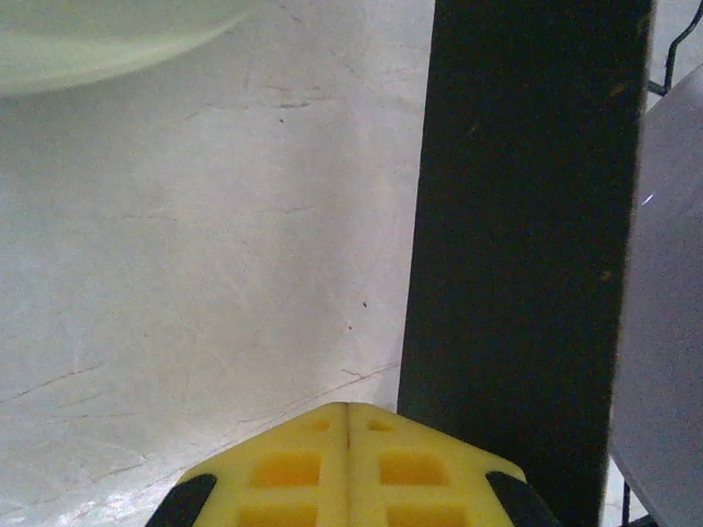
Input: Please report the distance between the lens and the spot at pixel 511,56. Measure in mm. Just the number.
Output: 79
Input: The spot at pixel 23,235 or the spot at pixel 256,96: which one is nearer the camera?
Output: spot at pixel 23,235
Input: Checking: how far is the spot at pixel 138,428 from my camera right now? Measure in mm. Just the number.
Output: 101
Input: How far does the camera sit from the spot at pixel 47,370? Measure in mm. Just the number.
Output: 92
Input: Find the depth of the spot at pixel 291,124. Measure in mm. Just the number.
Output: 113
